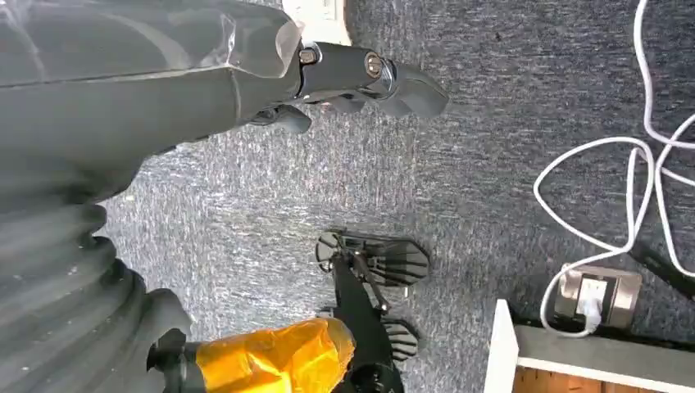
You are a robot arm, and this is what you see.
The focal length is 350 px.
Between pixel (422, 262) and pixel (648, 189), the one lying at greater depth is pixel (422, 262).
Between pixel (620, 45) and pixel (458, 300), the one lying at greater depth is pixel (458, 300).
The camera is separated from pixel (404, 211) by 0.686 m.
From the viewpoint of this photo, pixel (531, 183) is 0.603 m away.
